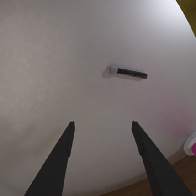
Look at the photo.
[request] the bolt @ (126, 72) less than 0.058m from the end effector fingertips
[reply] no
